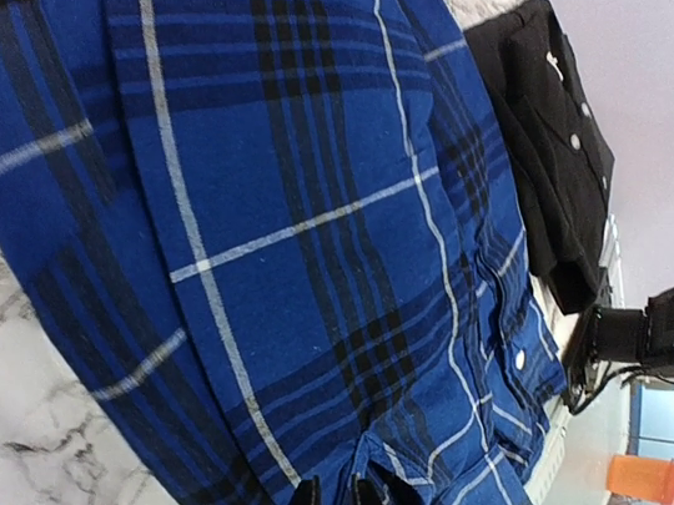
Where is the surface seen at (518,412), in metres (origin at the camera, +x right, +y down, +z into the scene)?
(0.117, 0.101, 0.240)

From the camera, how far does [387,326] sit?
16.5 cm

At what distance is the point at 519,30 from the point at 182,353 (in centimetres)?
32.1

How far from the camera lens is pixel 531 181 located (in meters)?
0.25

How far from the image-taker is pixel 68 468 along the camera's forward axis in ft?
0.33

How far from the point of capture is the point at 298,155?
13.8cm

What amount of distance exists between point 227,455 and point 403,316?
89 mm

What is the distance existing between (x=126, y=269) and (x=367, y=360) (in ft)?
0.31

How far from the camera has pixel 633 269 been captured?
548 mm

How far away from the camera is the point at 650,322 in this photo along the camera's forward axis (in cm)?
35.7

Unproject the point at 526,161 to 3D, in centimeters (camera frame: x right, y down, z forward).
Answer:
(12.1, -6.0, 24.8)

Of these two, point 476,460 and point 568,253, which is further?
point 568,253

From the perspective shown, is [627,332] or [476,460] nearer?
[476,460]

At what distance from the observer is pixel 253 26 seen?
0.410ft

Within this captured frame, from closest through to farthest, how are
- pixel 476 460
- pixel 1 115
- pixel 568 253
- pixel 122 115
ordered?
1. pixel 1 115
2. pixel 122 115
3. pixel 476 460
4. pixel 568 253

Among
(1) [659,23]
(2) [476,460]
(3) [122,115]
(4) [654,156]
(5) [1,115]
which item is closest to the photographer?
(5) [1,115]

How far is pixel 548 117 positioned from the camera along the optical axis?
27.9cm

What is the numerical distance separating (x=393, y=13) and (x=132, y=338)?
17.0 cm

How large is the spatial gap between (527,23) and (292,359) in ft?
1.07

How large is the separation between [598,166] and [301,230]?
1.121 ft

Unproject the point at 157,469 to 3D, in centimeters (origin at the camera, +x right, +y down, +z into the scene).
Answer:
(-5.5, 6.6, 10.9)

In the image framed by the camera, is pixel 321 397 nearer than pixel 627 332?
Yes

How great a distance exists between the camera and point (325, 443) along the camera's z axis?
144 millimetres
